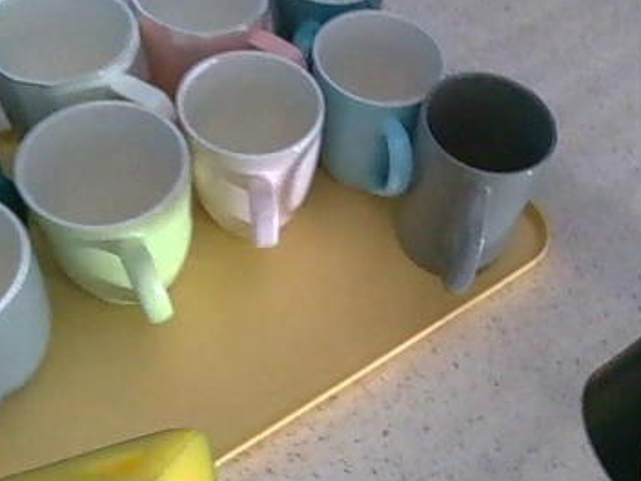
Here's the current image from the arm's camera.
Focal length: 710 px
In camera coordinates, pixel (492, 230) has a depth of 16.4 inches.
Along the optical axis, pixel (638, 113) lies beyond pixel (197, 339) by 5.3 inches.
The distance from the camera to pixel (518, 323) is 18.0 inches.
